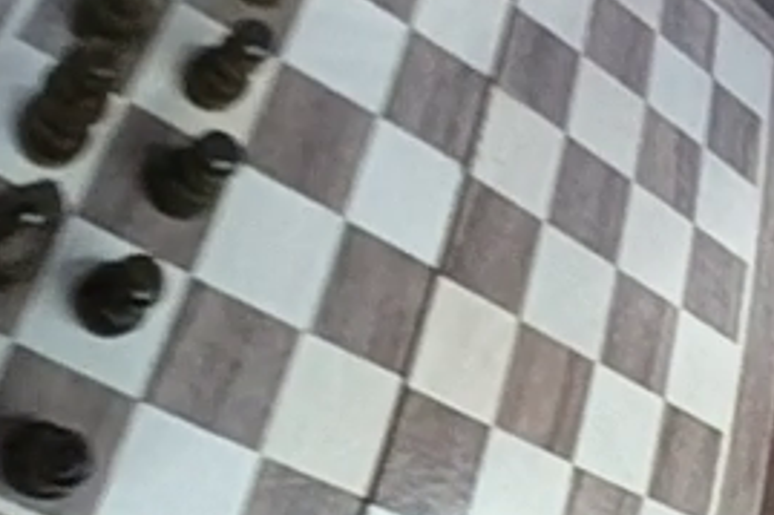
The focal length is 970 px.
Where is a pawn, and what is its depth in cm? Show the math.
Position in the image: (119, 292)
Endpoints: (94, 268), (145, 319)
Size in the image = √((145 - 94)² + (319 - 268)²) = 72 px
Physical size ≈ 1.5 cm
Depth = focal length × physical size / size in the image = 970 × 1.5 / 72 = 20.2 cm
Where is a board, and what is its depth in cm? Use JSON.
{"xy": [458, 340], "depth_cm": 24.3}
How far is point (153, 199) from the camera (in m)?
0.21
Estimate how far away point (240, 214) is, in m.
0.22
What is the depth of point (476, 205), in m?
0.26
